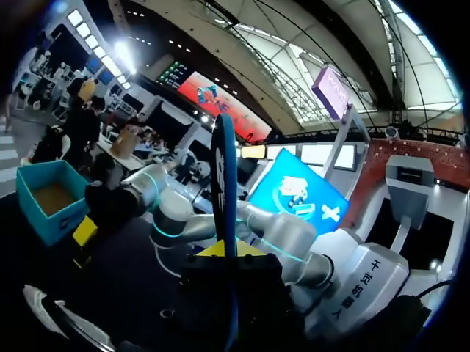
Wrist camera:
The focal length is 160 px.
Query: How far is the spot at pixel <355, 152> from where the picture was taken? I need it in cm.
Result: It's about 219.2 cm away.
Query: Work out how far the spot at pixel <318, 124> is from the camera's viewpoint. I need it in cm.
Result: Roughly 489.5 cm from the viewpoint.
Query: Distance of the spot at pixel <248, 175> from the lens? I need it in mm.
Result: I'd say 6094 mm.
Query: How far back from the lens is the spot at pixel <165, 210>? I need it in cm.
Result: 36.6 cm or so.
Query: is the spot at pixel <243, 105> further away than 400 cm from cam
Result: yes
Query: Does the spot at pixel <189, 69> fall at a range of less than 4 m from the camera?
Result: no
